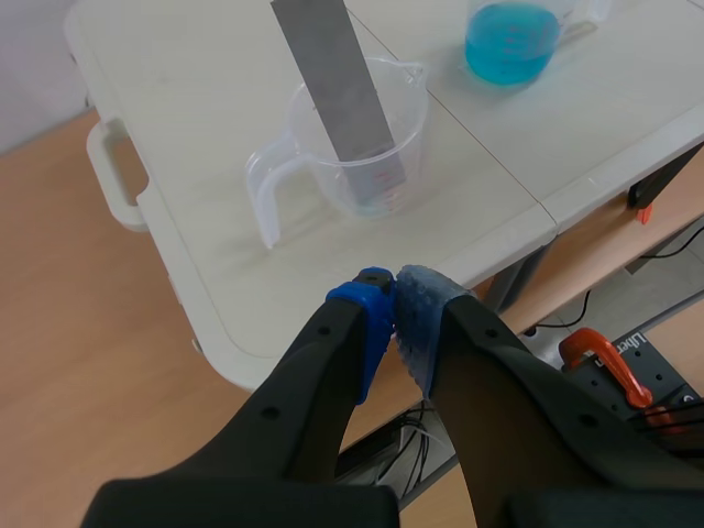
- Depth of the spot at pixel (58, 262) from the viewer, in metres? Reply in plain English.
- In camera coordinates, the spot at pixel (58, 262) has a depth of 0.606 m.
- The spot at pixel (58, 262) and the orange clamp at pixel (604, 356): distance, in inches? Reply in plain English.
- The distance from the spot at pixel (58, 262) to the orange clamp at pixel (604, 356) is 27.8 in.
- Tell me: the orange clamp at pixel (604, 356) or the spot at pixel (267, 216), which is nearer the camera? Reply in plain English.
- In this photo, of the orange clamp at pixel (604, 356) and the spot at pixel (267, 216), the one closer to the camera is the spot at pixel (267, 216).
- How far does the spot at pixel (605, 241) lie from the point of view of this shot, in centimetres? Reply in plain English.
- The spot at pixel (605, 241) appears at a camera distance of 53.2 cm.
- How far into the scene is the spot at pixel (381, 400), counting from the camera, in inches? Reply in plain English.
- From where the picture was taken, the spot at pixel (381, 400) is about 18.4 in away.
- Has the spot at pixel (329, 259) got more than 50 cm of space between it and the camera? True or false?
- false
